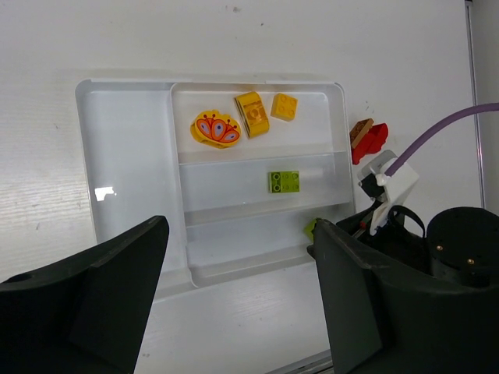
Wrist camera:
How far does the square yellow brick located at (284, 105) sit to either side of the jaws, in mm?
54 millimetres right.

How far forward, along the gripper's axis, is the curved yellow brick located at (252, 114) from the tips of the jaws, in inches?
Approximately 10.9 inches.

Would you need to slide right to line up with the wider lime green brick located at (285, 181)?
Yes.

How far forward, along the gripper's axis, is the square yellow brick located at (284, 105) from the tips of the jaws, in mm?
Approximately 298 millimetres.

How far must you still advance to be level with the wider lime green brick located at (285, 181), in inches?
Approximately 8.4 inches.

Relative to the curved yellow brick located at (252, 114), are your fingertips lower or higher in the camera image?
Lower.

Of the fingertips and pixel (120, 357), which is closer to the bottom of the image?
Pixel (120, 357).

